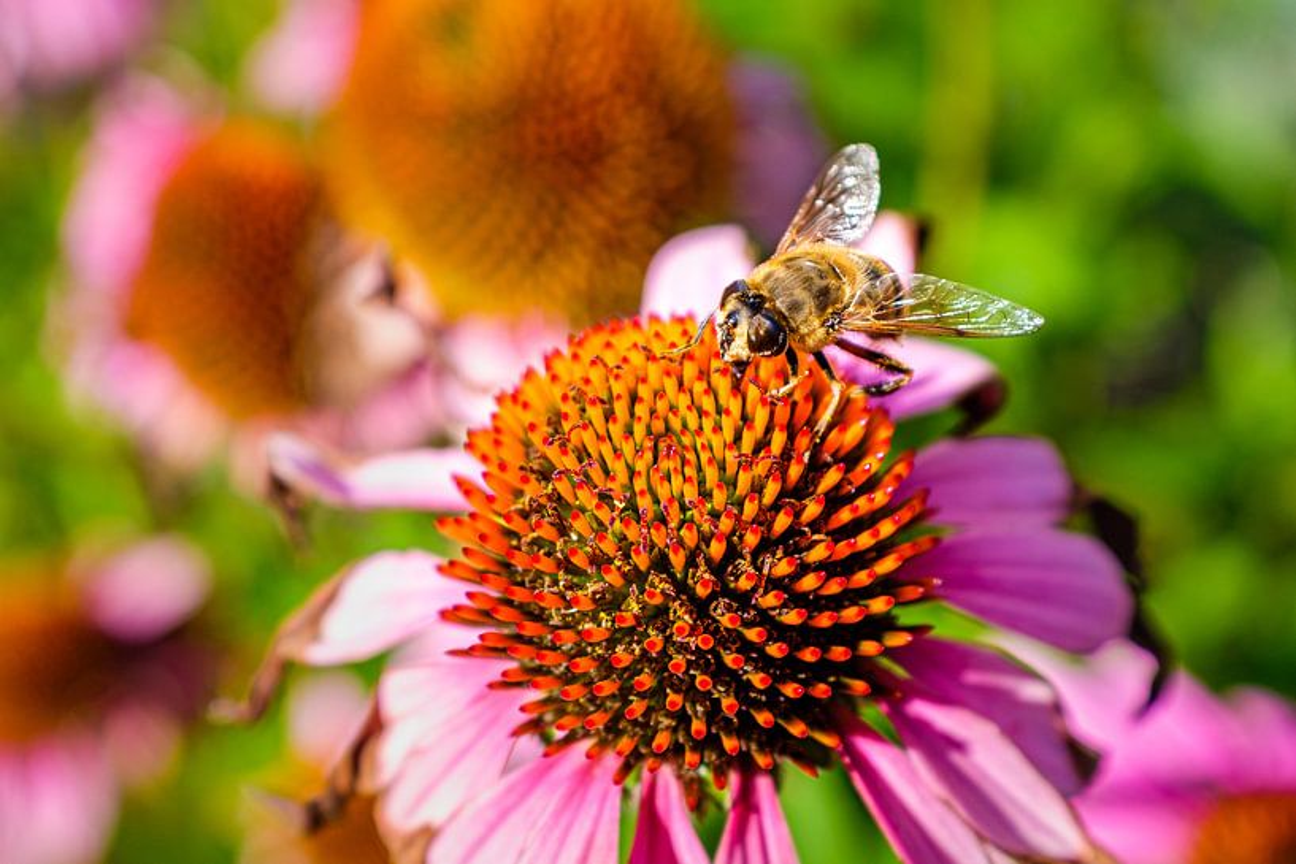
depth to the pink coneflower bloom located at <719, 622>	12 cm.
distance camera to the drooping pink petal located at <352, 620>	13 cm.
